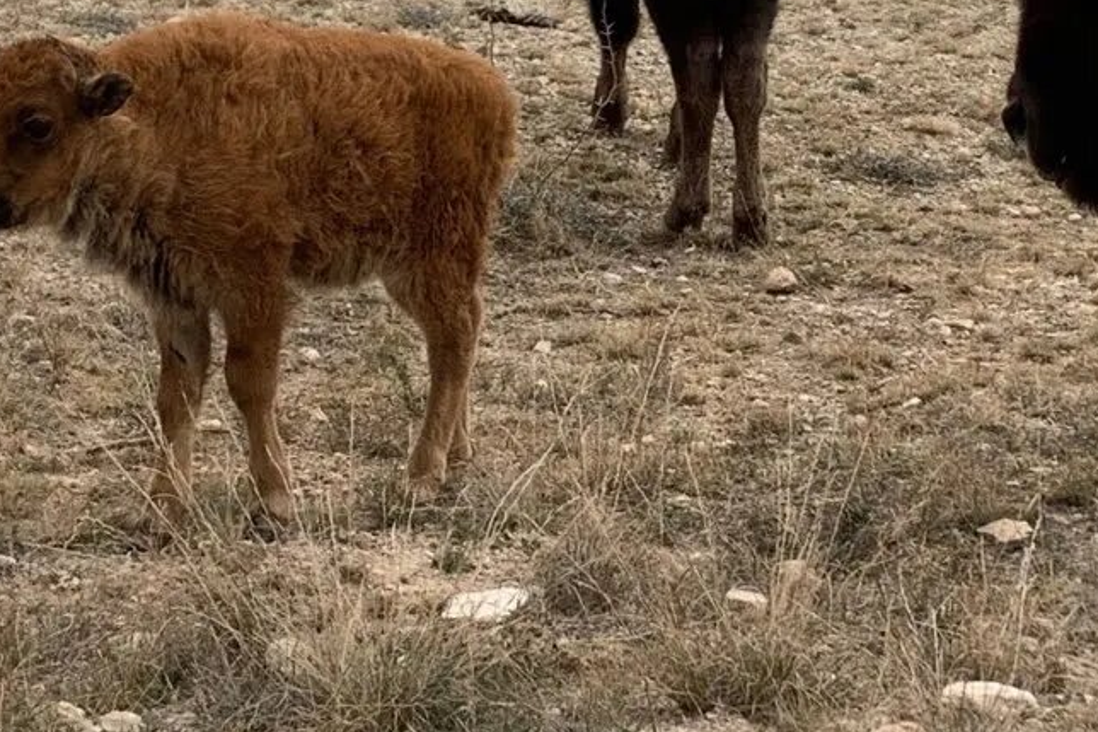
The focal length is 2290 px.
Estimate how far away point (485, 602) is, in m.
4.676
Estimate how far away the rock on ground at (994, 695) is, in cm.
417.2
